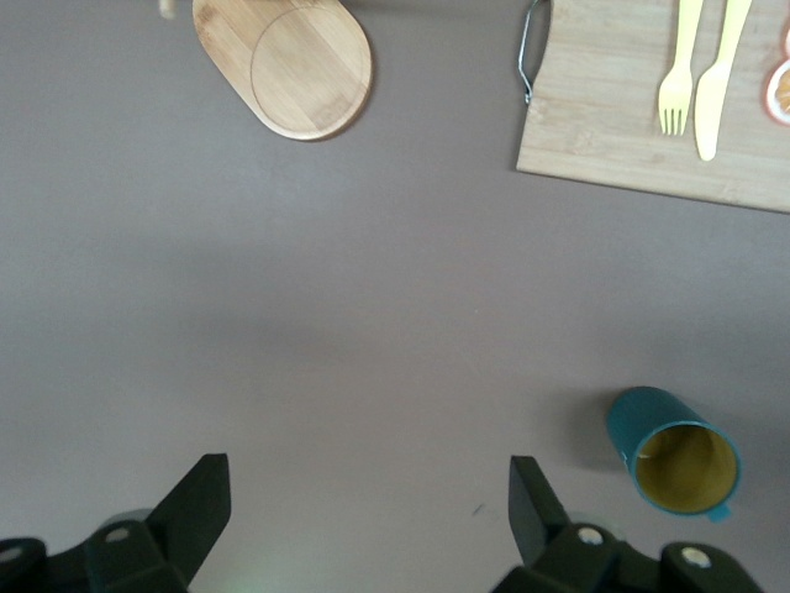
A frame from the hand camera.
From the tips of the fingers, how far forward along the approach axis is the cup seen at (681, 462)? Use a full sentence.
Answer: Depth-wise, along the approach, the cup seen at (681, 462) lies in front of the fingers by 10.6 inches.
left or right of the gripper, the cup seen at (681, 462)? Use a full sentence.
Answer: Relative to the gripper, the cup seen at (681, 462) is on the right.
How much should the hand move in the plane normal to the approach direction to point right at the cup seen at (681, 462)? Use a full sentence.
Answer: It's 10.8 inches right and 4.4 inches down in the gripper's frame.
